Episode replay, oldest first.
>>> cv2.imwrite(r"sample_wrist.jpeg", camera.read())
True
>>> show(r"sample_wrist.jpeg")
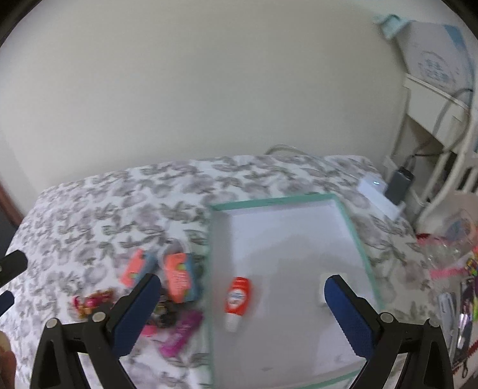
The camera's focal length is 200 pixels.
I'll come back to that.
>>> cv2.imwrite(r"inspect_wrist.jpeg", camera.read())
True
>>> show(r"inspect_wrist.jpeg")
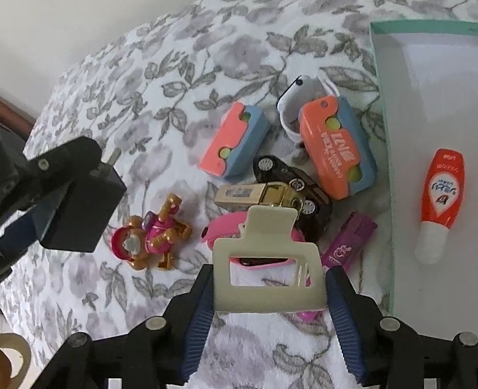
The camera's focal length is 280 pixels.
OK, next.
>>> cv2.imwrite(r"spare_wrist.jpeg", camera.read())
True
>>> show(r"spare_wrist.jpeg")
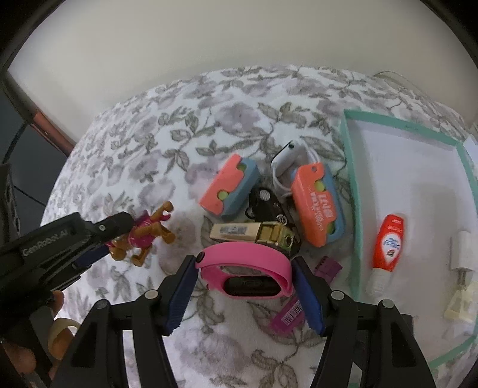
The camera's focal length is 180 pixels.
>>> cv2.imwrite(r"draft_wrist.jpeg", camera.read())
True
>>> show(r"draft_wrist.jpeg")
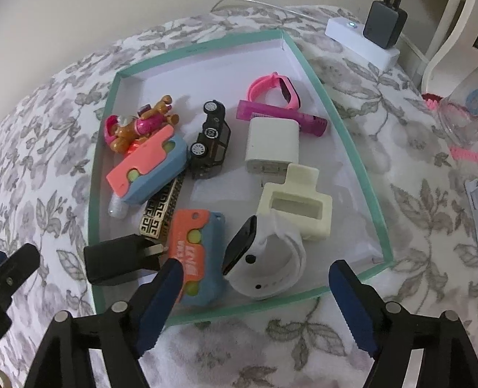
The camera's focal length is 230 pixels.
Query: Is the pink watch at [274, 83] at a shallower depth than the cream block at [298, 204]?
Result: no
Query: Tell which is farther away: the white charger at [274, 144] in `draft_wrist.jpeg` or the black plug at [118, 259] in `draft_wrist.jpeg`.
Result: the white charger
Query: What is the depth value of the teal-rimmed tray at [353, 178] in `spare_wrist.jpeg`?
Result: 15.0 cm
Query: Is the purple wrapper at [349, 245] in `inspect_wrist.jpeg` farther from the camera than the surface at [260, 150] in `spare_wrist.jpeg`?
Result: no
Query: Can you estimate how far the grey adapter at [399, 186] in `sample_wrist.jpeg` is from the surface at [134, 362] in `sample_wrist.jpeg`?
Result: 53.8 cm
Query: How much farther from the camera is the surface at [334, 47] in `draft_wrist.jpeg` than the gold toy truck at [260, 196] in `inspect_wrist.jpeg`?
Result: 9.1 cm
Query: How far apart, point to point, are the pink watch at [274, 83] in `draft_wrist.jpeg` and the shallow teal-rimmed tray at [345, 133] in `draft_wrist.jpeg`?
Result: 10.0 cm
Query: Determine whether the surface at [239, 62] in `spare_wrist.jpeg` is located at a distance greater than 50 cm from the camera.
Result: no
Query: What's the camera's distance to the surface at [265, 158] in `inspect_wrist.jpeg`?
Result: 19.3 cm
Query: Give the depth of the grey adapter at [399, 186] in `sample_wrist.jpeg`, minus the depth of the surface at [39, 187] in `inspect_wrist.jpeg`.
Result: 18.9 cm
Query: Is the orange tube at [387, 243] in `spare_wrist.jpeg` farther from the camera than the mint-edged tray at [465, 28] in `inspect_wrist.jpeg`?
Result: no
